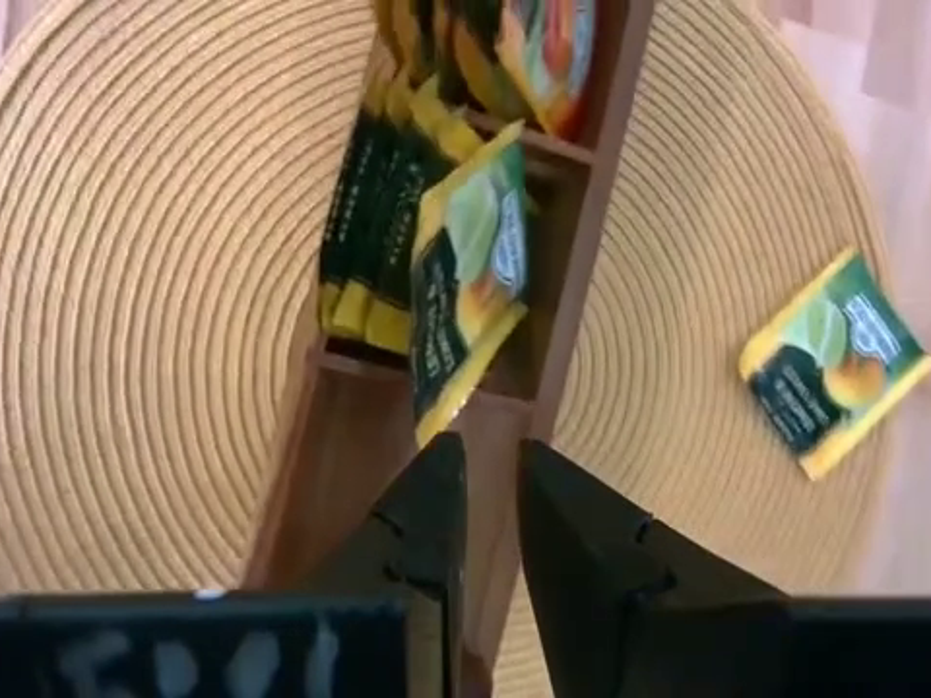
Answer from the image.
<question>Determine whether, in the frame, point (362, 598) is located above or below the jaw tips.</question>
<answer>below</answer>
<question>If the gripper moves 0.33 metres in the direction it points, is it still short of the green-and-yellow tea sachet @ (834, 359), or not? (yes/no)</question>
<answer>no</answer>
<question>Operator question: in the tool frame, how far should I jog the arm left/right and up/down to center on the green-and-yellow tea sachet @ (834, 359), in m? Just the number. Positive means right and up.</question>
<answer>+0.151, -0.034</answer>
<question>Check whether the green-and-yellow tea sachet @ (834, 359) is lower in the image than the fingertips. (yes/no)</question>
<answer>no</answer>
